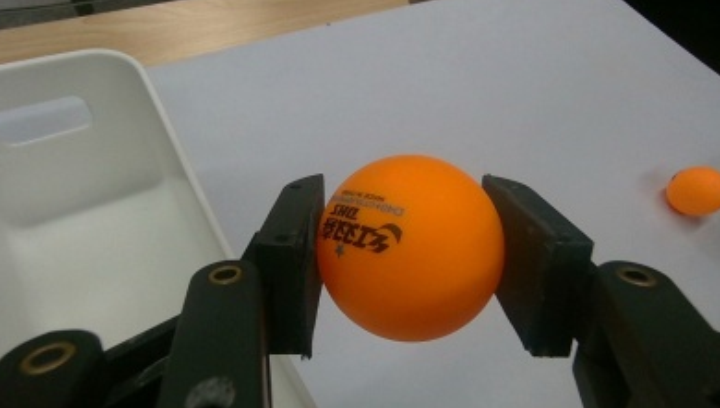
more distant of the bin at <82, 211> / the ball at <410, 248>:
The bin
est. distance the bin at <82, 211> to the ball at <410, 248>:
24 cm
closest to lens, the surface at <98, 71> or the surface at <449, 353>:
The surface at <98, 71>
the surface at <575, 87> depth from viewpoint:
40 cm
